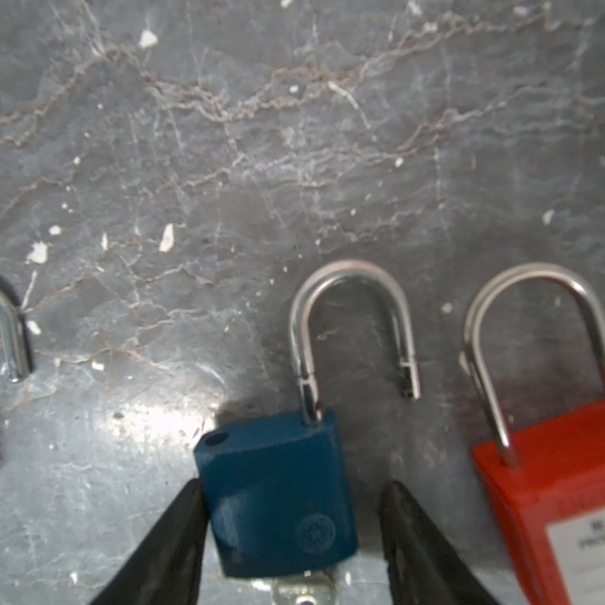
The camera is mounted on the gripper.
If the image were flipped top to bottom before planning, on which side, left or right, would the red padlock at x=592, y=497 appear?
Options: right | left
right

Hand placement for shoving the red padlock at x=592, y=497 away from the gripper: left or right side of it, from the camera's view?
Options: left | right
left

